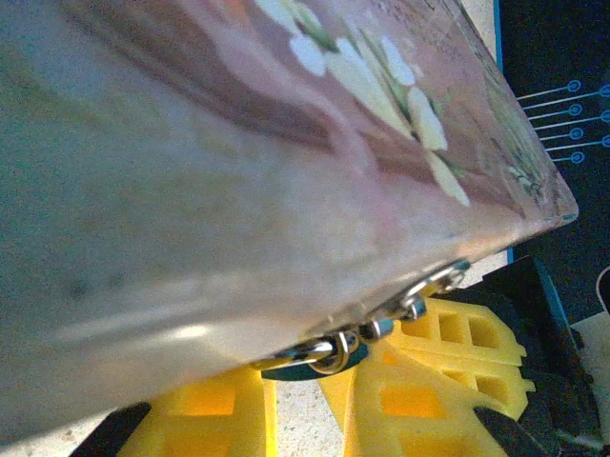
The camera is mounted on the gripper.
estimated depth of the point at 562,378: 13 cm.
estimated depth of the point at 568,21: 58 cm.
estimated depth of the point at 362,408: 6 cm.
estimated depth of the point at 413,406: 6 cm.
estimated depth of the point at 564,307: 60 cm.
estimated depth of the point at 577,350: 13 cm.
